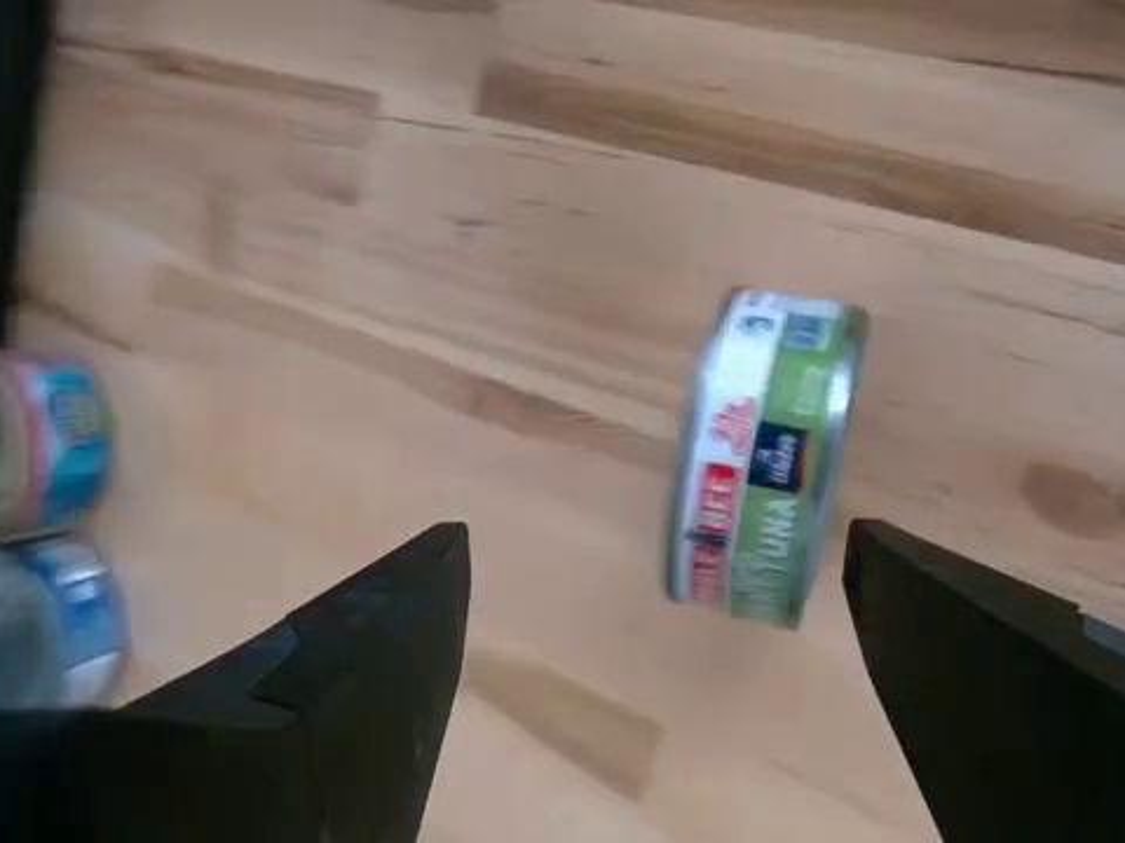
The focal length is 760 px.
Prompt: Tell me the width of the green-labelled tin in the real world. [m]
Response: 0.034

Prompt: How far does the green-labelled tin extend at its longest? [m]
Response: 0.074

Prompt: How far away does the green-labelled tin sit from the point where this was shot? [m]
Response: 0.159

